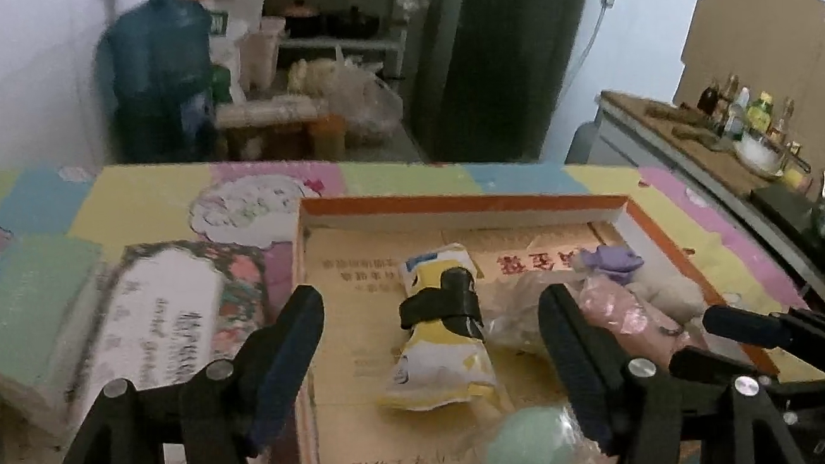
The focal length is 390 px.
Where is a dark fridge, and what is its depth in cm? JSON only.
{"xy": [500, 19], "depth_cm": 171.1}
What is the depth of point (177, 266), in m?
0.149
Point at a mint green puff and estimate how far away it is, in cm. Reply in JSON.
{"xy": [526, 461], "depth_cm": 12.3}
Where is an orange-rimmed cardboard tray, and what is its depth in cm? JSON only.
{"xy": [468, 203], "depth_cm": 29.4}
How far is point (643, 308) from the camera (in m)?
0.184
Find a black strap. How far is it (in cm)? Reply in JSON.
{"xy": [440, 309], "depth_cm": 18.9}
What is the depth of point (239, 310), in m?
0.146
